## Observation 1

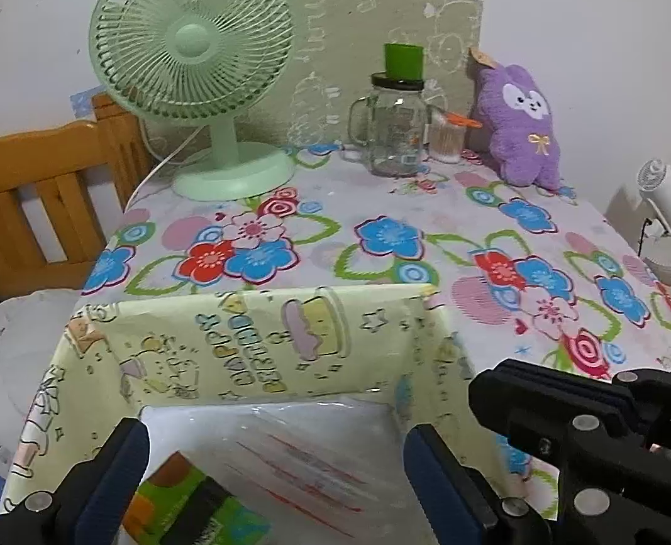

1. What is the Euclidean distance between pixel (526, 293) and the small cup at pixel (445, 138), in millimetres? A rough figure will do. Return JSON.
{"estimate_mm": 320}
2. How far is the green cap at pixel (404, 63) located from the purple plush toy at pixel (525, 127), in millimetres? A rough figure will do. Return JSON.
{"estimate_mm": 222}
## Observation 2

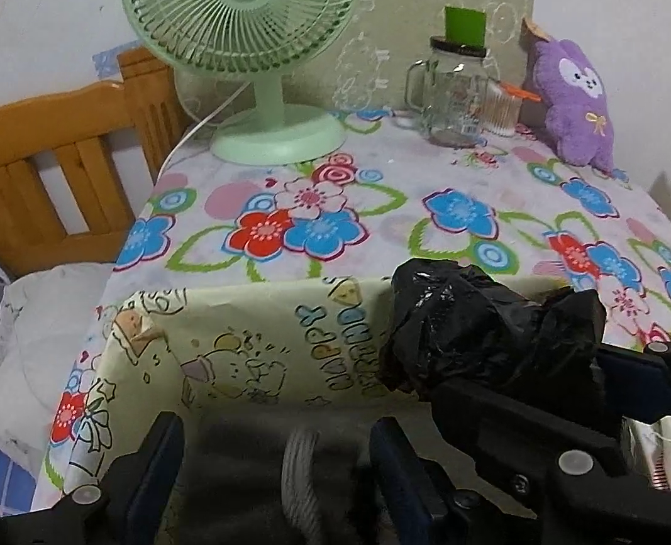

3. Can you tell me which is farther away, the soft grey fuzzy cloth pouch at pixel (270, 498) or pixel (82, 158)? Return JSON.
{"estimate": "pixel (82, 158)"}
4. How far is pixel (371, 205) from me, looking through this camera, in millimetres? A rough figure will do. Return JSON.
{"estimate_mm": 365}
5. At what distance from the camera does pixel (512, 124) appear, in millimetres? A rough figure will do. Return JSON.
{"estimate_mm": 523}
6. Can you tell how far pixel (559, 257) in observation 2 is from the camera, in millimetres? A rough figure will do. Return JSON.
{"estimate_mm": 321}
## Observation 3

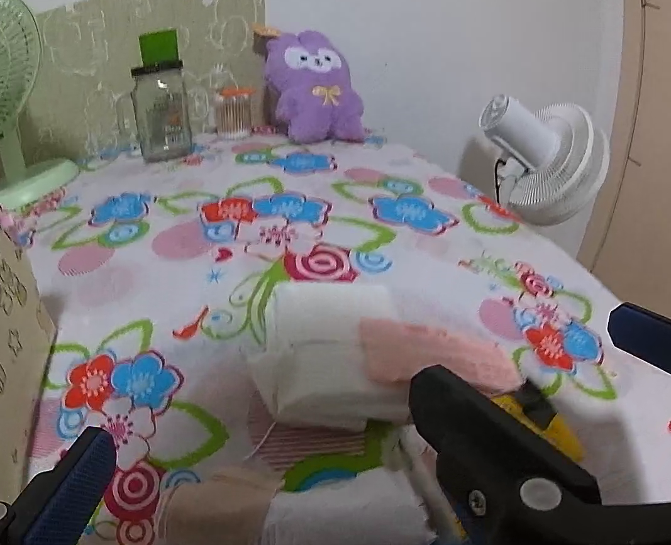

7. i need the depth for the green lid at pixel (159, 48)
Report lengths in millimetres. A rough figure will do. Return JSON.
{"estimate_mm": 407}
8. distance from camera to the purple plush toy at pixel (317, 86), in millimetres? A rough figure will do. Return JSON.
{"estimate_mm": 525}
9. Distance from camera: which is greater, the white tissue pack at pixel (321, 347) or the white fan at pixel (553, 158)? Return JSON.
{"estimate": "white fan"}
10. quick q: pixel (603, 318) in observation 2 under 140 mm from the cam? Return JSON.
{"estimate": true}
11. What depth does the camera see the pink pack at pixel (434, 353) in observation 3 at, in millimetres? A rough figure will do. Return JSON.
{"estimate_mm": 177}
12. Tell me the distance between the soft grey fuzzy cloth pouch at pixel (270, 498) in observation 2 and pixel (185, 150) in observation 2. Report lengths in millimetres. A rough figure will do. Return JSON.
{"estimate_mm": 485}
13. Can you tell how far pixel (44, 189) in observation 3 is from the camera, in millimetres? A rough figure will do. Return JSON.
{"estimate_mm": 405}
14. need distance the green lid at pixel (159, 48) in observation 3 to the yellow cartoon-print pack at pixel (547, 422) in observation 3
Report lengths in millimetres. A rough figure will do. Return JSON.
{"estimate_mm": 545}
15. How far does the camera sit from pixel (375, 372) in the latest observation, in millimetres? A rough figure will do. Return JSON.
{"estimate_mm": 164}
